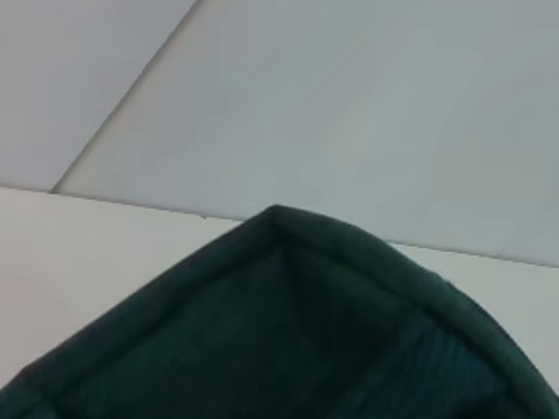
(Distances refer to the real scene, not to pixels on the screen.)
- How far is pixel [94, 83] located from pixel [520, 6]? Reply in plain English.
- The distance from pixel [94, 83] to pixel [520, 6] is 217 mm.
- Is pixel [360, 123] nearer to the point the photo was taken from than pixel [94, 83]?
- No.
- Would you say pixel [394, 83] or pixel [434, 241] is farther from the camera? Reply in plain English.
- In terms of distance to the camera, between pixel [394, 83] and pixel [434, 241] the larger belongs to pixel [434, 241].
